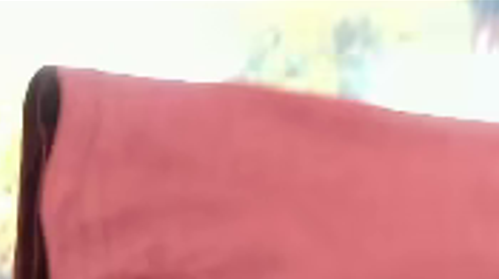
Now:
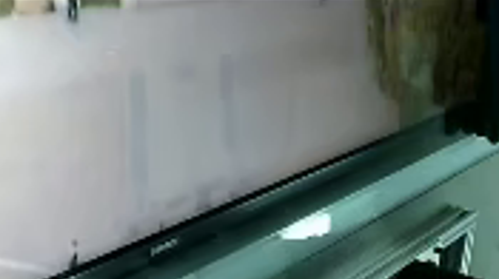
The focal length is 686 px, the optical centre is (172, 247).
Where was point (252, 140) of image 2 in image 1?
out of view
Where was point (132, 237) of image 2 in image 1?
out of view
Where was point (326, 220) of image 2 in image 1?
out of view
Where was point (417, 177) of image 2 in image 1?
out of view
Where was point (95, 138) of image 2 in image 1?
out of view
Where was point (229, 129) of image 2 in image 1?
out of view
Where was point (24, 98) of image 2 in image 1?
out of view
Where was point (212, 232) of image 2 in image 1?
out of view
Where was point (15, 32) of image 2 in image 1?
out of view
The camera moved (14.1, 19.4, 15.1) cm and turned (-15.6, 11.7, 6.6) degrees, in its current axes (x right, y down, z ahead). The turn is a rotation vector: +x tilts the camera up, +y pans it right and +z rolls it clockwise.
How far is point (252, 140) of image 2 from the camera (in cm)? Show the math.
Same point in image 1: out of view, so can't triangulate
Estimated depth ≈ 50.9 cm
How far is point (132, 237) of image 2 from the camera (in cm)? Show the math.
Same point in image 1: out of view, so can't triangulate
Estimated depth ≈ 45.2 cm
